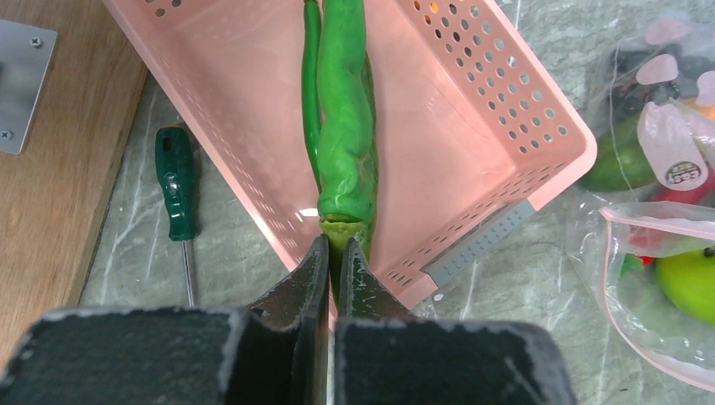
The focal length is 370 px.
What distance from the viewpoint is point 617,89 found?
0.28 m

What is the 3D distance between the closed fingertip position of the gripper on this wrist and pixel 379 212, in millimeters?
155

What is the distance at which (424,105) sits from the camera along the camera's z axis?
315mm

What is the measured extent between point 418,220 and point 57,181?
0.922ft

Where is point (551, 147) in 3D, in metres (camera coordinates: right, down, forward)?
(0.144, -0.043, 0.268)

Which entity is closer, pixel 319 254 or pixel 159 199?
pixel 319 254

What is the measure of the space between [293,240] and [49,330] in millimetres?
239

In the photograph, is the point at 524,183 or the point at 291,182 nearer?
the point at 524,183

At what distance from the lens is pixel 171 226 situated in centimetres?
27.1

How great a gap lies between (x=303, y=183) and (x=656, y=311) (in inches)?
12.83

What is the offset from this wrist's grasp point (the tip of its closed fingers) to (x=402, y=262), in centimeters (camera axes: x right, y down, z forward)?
(4.2, 2.7, 13.3)

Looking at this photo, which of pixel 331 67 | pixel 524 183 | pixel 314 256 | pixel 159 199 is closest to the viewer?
pixel 314 256

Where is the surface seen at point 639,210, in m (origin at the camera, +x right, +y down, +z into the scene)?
(0.172, 0.003, 0.218)

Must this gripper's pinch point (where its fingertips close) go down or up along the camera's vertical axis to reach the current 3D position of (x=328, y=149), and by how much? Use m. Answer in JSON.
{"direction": "up", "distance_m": 0.040}

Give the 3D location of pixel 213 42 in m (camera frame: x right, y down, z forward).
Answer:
(-0.120, -0.136, 0.304)

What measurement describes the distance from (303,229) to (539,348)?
267 mm

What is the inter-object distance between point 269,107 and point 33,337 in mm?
288

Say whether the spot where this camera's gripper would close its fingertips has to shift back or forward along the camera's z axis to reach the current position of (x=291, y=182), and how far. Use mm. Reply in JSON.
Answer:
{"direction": "forward", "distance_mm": 148}

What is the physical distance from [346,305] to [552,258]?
0.29m

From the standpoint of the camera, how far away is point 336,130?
0.494 feet

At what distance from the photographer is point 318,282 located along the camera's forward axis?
0.10 m

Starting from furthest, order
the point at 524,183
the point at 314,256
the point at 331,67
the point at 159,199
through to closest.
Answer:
the point at 159,199 > the point at 524,183 > the point at 331,67 > the point at 314,256

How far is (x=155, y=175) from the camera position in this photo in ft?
0.95

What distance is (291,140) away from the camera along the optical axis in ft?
0.99

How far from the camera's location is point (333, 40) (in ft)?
0.53

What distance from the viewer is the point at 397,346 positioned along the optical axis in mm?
32

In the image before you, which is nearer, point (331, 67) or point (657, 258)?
point (331, 67)
